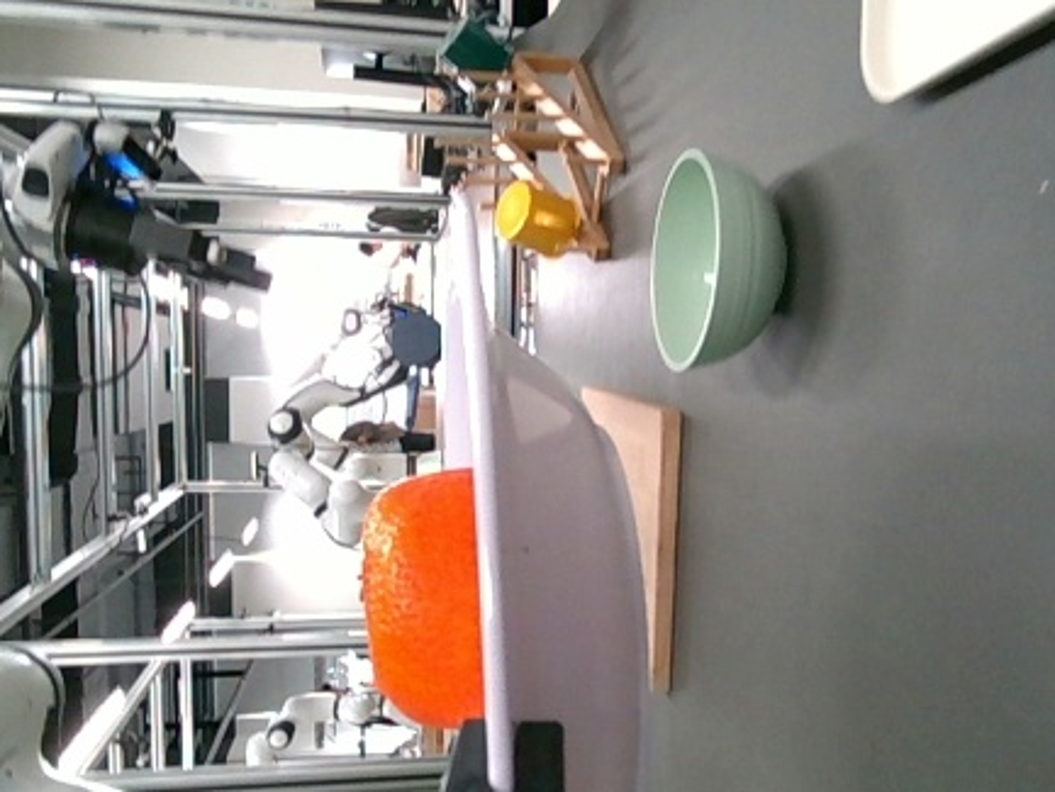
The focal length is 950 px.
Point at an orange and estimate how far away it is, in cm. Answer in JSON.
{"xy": [420, 537], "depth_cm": 21.6}
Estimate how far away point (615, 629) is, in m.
0.176
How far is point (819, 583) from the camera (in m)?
0.517
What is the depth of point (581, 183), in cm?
105.4
